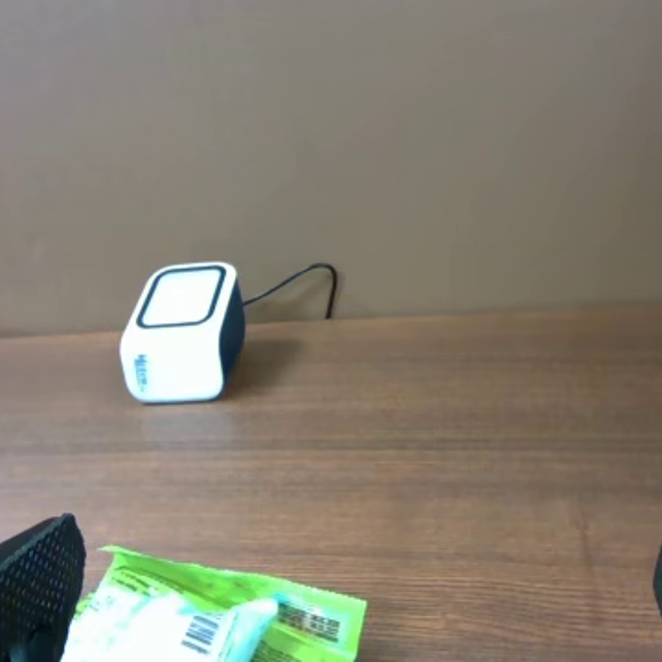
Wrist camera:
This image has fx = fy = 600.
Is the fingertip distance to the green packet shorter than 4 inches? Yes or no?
No.

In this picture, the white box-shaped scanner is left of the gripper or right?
left

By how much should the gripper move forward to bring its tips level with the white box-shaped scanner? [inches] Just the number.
15.1

